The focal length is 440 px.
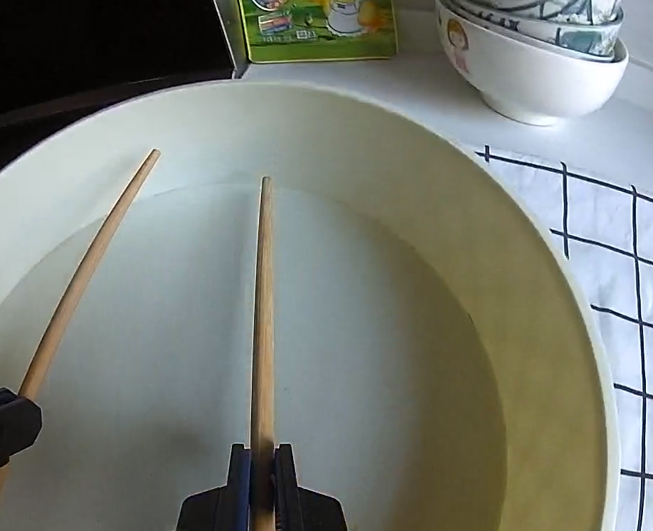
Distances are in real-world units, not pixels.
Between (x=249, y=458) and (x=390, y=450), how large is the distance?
0.187ft

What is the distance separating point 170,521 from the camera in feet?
0.410

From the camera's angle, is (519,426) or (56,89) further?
(56,89)

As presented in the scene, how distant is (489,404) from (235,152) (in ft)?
0.507

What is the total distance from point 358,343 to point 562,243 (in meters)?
0.131

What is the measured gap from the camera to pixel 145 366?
0.530 feet

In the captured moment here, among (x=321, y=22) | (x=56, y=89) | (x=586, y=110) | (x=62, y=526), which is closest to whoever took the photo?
(x=62, y=526)

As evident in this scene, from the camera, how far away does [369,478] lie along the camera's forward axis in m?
0.133

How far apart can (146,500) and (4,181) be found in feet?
0.547

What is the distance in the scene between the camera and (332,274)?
0.181m

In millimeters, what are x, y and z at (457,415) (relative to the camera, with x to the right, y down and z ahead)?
(48, 50, 144)

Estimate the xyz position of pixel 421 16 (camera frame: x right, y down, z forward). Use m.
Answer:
(0.086, -0.213, 0.320)

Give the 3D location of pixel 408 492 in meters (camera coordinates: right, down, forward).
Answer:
(0.030, 0.073, 0.129)

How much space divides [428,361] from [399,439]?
3.2cm

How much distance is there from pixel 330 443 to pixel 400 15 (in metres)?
0.333

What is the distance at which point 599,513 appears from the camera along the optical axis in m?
0.074

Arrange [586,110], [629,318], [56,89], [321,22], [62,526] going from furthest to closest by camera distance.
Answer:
[56,89]
[321,22]
[586,110]
[629,318]
[62,526]

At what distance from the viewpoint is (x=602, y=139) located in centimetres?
27.6

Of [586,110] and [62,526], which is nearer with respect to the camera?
[62,526]

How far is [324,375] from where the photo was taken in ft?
0.510

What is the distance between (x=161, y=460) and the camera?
0.138 metres

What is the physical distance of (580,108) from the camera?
23.8cm

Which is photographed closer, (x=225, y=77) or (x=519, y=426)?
(x=519, y=426)
